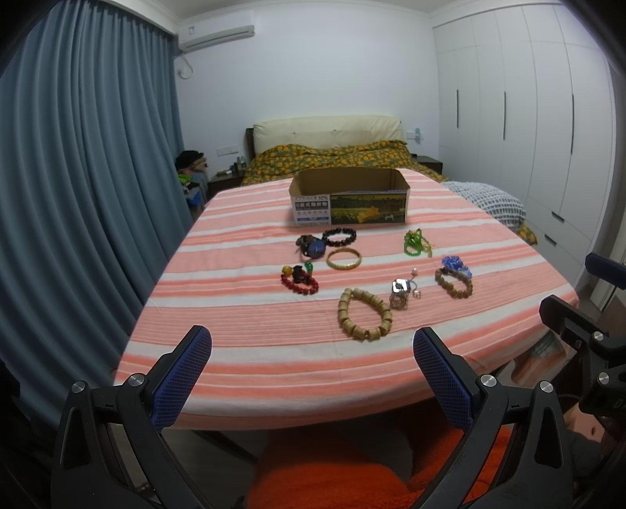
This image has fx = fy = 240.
(1) So how far away from us is the open cardboard box at (349,201) in this picture?
Solution: Approx. 54 cm.
(2) Now find how far the open cardboard box at (349,201) is from the surface at (400,74).
Solution: Approx. 278 cm.
(3) Which one is more distant from the lens: the surface at (277,368) or the striped cloth at (243,313)?
Solution: The striped cloth at (243,313).
(4) Depth reading at the surface at (128,115)?
Solution: Approx. 115 cm.
(5) What's the distance between the striped cloth at (243,313) and the surface at (192,148)?
Solution: Approx. 281 cm.
(6) Could you estimate how far the surface at (400,74) is from the camera?
Solution: Approx. 212 cm.
(7) Please determine how far apart the surface at (428,113) and the surface at (186,114) are.
Solution: Approx. 296 cm.
(8) Between the surface at (308,90) and the surface at (277,368), how far is it?
Solution: Approx. 276 cm.
